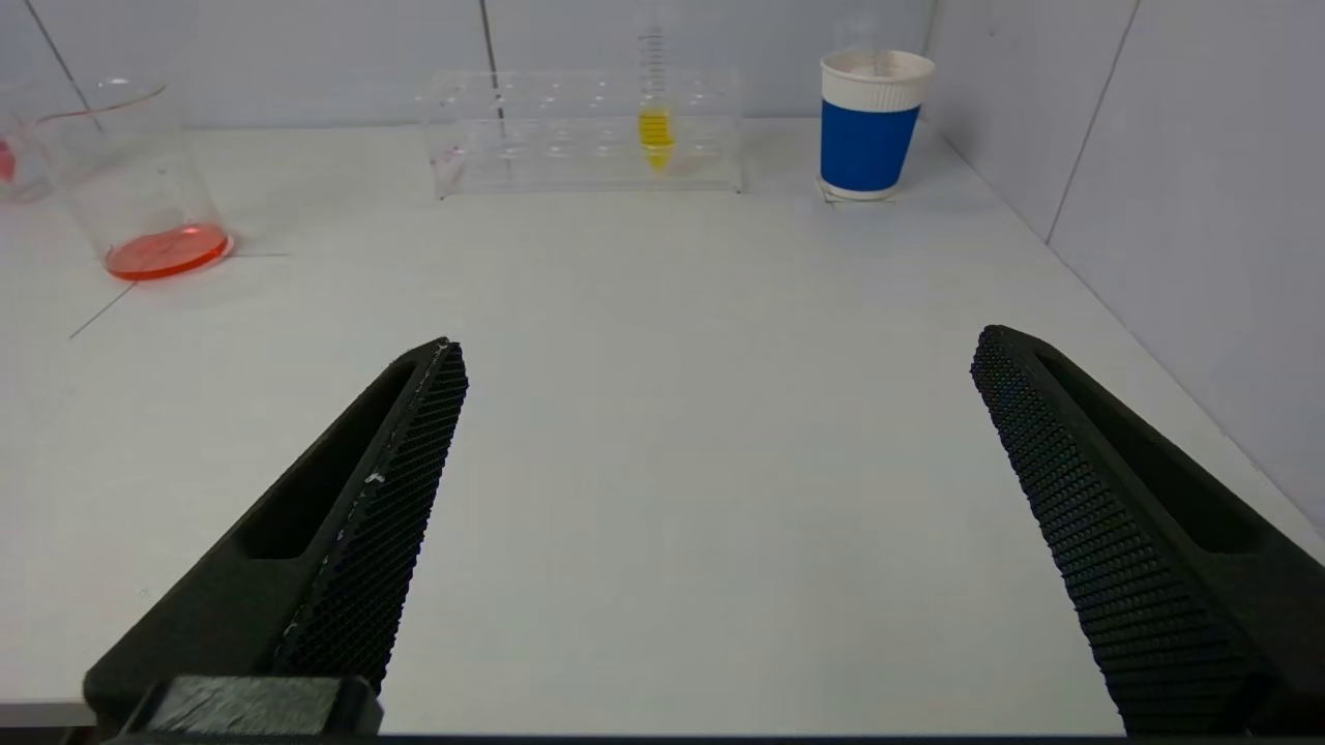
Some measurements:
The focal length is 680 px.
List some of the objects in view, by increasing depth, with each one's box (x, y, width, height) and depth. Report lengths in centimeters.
1. clear plastic cup: [25, 78, 208, 202]; 39.1 cm
2. blue white paper cup: [820, 50, 115, 150]; 45.0 cm

